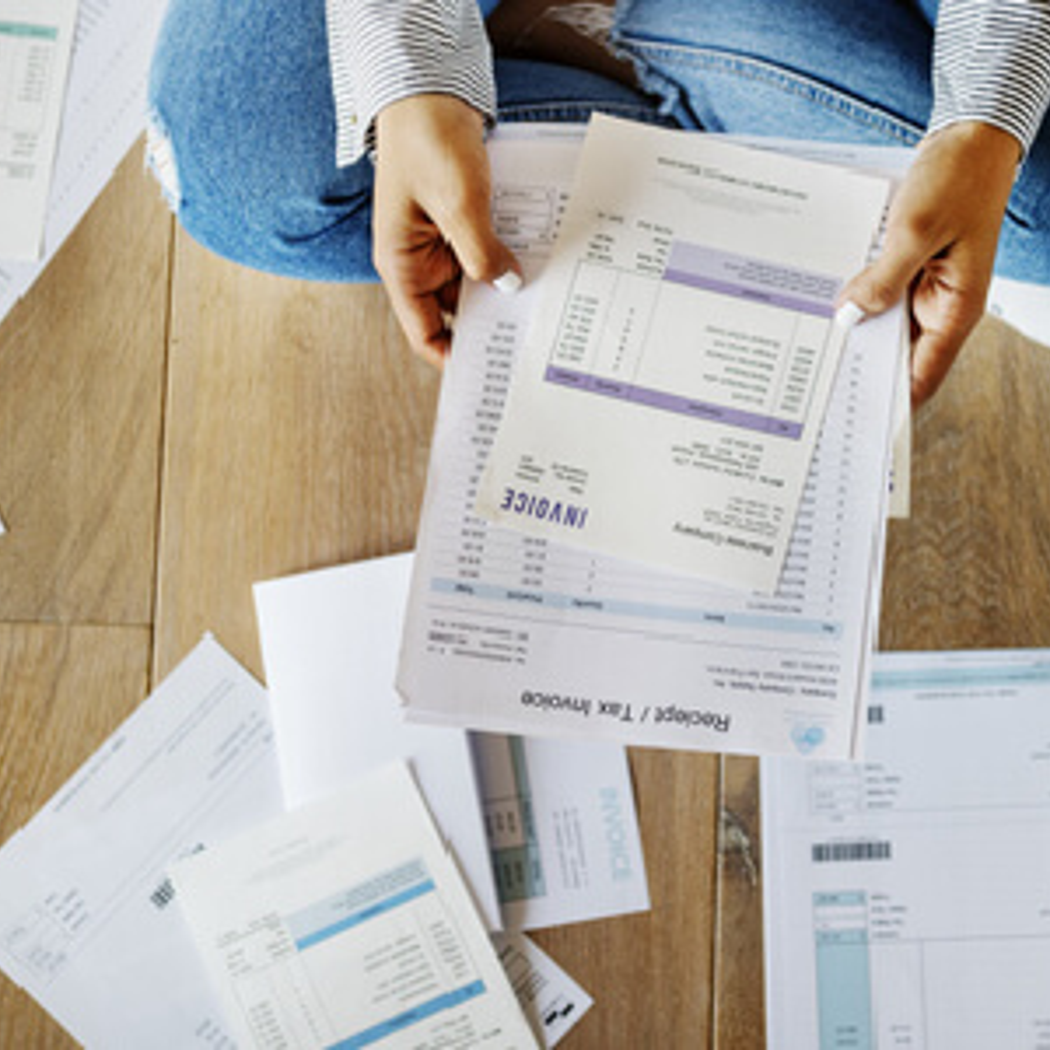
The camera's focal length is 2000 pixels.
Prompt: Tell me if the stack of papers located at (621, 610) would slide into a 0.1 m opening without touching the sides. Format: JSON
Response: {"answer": false}

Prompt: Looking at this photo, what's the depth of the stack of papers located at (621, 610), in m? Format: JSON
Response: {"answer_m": 0.875}

